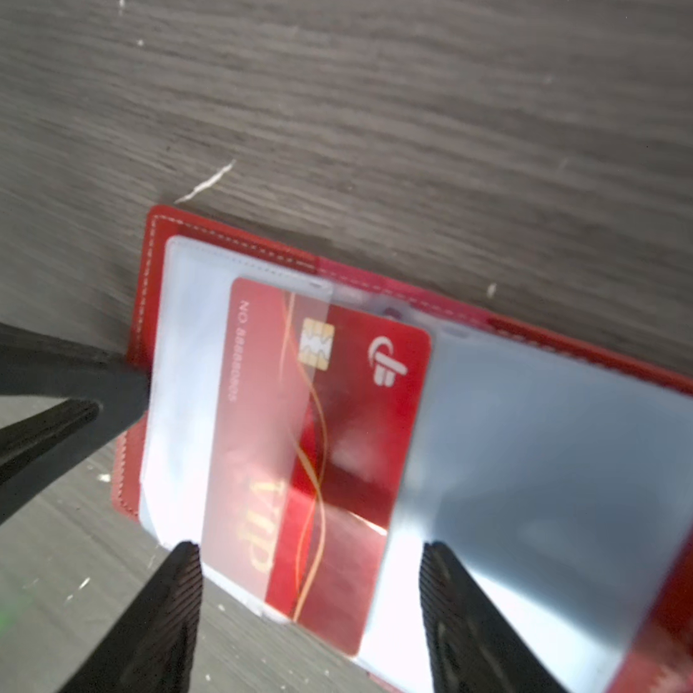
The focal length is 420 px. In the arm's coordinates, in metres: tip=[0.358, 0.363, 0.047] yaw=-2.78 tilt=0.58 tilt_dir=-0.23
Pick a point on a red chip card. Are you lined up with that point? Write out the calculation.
Red chip card: at (321, 376)
Where the gripper would land: (344, 515)
Gap right in the image ≈ -0.006 m
Gap up in the image ≈ 0.034 m
Image right, in the arm's axes = (cos(yaw), sin(yaw)) = (cos(-2.78), sin(-2.78)) = (-0.935, -0.354)
Image up, in the arm's axes = (-sin(yaw), cos(yaw)) = (0.354, -0.935)
Move = gap right * image right + gap up * image up = -0.006 * (-0.935, -0.354) + 0.034 * (0.354, -0.935) = (0.018, -0.030) m
Target = tip + move = (0.358, 0.363) + (0.018, -0.030) = (0.376, 0.333) m
Length of the move = sqrt(0.018^2 + (-0.030)^2) = 0.035 m
Lined up (within 0.02 m)? 0.035 >= 0.02, so no
